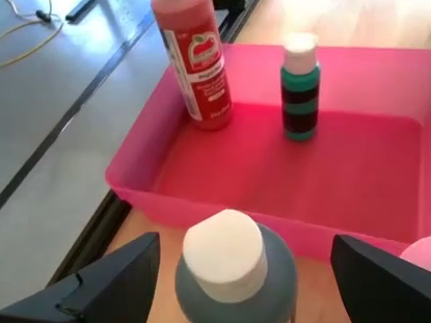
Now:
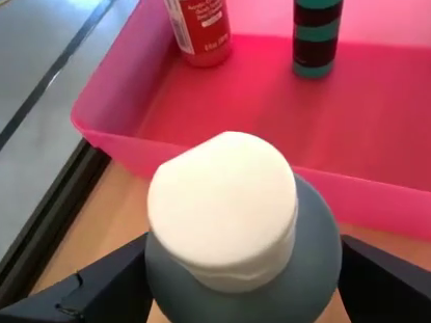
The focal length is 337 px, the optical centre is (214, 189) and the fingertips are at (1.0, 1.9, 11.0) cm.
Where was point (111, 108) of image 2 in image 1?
[135, 169]
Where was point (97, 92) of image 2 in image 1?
[124, 157]
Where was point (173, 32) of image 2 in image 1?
[185, 104]
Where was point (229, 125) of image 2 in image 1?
[231, 181]
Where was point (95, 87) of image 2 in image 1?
[123, 153]
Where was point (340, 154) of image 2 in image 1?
[322, 206]
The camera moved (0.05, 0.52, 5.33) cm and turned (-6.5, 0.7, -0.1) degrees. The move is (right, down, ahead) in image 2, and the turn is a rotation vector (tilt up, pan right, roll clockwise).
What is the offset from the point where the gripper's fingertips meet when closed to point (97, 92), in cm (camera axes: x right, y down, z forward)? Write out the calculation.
Same point in image 1: (124, 157)
Lens distortion: small
Corrected for the turn = (124, 157) rotated by (6.5, -0.7, 0.1) degrees = (118, 117)
Disparity in y = 117 - 92 = 25 px
Pixels from centre = 117 - 189 = -72 px
Depth = (focal length * move down - pixels from centre * move ahead) / disparity = (337 * 0.52 - (-72) * 5.33) / 25 = (175.24 - (-383.76)) / 25 = 559 / 25 = 22.4 cm
Right of the camera = (x - centre x) * depth / focal length = (97 - 214) * 22.4 / 337 = -7.8 cm
Down from the camera = (y - centre y) * depth / focal length = (92 - 189) * 22.4 / 337 = -6.4 cm
Offset = (right, down, depth) - fingertips = (-7.8, -6.4, 22.4) - (1.0, 1.9, 11.0) = (-8.8, -8.3, 11.4) cm
Would the fingertips close on that exact spot? no
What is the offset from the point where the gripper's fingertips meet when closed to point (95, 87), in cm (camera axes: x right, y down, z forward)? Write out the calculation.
Same point in image 1: (123, 153)
Lens distortion: small
Corrected for the turn = (123, 153) rotated by (6.5, -0.7, 0.1) degrees = (117, 113)
Disparity in y = 113 - 87 = 26 px
Pixels from centre = 113 - 189 = -76 px
Depth = (focal length * move down - pixels from centre * move ahead) / disparity = (337 * 0.52 - (-76) * 5.33) / 26 = (175.24 - (-405.08)) / 26 = 580.32 / 26 = 22.3 cm
Right of the camera = (x - centre x) * depth / focal length = (95 - 214) * 22.3 / 337 = -7.9 cm
Down from the camera = (y - centre y) * depth / focal length = (87 - 189) * 22.3 / 337 = -6.7 cm
Offset = (right, down, depth) - fingertips = (-7.9, -6.7, 22.3) - (1.0, 1.9, 11.0) = (-8.9, -8.6, 11.3) cm
Would the fingertips close on that exact spot? no
